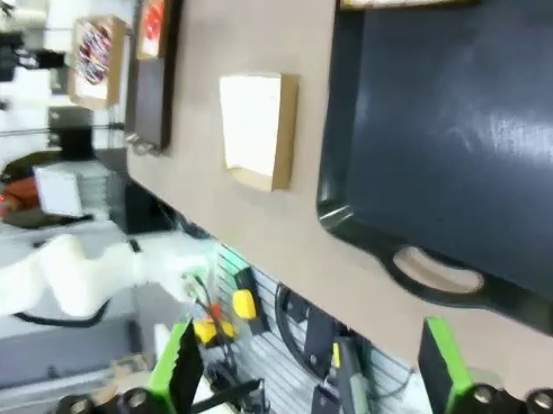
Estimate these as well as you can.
Query: With point (417, 153) as zero, what's the depth of point (122, 308) in inches?
Result: 158.1
Query: With point (355, 145) as zero, what's the depth of the empty box at (257, 128) in inches?
Result: 4.7
Query: With point (479, 236) as zero, what's the depth of point (286, 106) in inches?
Result: 6.8
